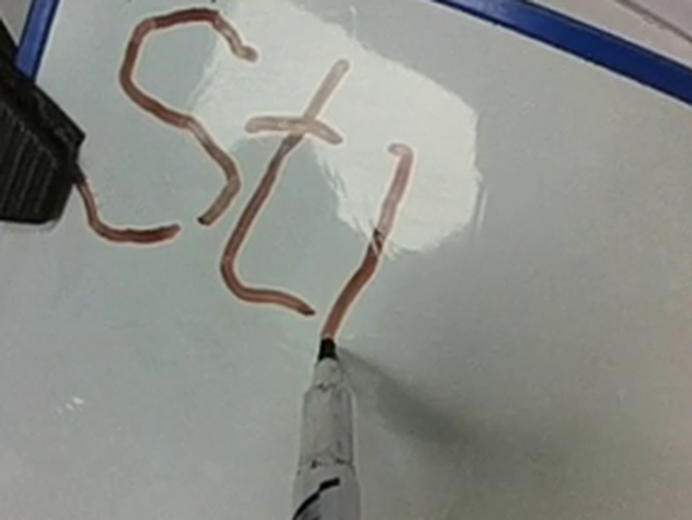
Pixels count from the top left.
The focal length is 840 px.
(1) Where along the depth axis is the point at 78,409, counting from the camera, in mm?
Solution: About 160mm
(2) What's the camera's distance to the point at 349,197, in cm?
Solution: About 13.7cm
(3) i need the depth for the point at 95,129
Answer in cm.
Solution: About 14.3cm
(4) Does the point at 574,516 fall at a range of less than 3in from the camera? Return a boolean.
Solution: False
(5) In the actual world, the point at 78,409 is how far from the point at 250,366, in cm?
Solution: About 3.9cm
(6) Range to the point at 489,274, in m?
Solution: About 0.136m
